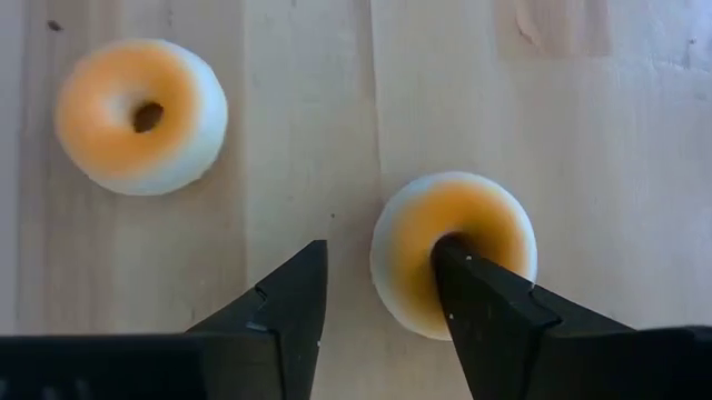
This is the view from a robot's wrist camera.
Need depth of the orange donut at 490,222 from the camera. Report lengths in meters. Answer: 0.099 meters
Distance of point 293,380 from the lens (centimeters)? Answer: 6.7 centimeters
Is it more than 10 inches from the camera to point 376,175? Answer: no
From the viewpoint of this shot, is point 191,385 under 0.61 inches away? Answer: no
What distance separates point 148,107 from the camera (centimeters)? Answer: 10.6 centimeters
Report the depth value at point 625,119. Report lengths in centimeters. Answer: 12.3 centimeters
